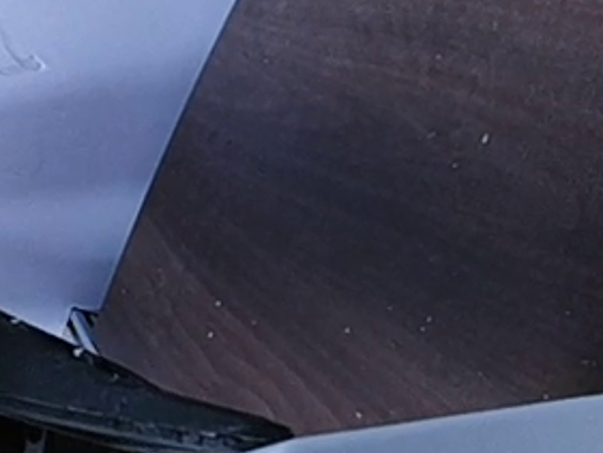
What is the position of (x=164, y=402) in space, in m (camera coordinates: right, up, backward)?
(-0.025, -0.031, -0.125)

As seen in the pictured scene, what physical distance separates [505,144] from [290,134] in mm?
192

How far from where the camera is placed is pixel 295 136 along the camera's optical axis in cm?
49.3

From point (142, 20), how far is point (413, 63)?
347 mm

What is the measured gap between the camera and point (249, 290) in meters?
0.479

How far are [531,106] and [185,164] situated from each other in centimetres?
35.2

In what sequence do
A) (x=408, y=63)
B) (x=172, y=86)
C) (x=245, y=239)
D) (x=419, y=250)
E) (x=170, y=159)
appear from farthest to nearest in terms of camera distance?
(x=172, y=86), (x=170, y=159), (x=245, y=239), (x=408, y=63), (x=419, y=250)

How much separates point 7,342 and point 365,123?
33.0cm

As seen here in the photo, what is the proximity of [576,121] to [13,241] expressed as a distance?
1.810 feet

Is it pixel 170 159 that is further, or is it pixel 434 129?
pixel 170 159

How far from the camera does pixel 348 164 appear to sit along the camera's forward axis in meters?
0.436

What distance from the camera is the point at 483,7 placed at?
1.255 feet

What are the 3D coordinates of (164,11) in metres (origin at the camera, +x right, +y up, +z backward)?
(-0.136, 0.203, -0.675)

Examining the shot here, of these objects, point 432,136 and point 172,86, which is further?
point 172,86

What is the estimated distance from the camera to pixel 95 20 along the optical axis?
648 mm

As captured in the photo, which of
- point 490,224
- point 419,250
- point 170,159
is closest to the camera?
point 490,224

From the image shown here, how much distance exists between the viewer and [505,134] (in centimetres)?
34.5

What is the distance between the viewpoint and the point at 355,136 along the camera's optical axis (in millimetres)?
439

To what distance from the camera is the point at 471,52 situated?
15.02 inches

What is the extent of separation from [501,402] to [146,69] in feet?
1.660

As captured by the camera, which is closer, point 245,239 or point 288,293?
point 288,293

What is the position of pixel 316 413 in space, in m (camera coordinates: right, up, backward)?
(0.007, -0.102, -0.393)

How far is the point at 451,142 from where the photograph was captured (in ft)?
1.221
